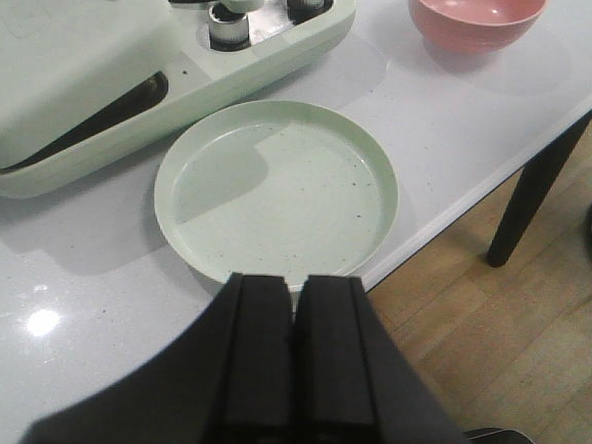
[request] Say the depth of the spot at pixel 33,219.
[reply] 381 millimetres.
[request] Checking: how far is the spot at pixel 286,43 from my camera right now?
[reply] 417 millimetres.
[request] Depth-wise, which is further back, the spot at pixel 394,9 or the spot at pixel 282,22?
[reply] The spot at pixel 394,9.
[request] By how much does the camera's distance to the spot at pixel 364,55 exceed its distance to the spot at pixel 5,236?
[reply] 130 millimetres.
[request] Check whether the distance from the camera to the spot at pixel 505,375 exceeds 3000 millimetres. Return a boolean.
[reply] False
[request] how far is the spot at pixel 505,375 from the spot at pixel 33,219 in real life
[reply] 1031 millimetres.
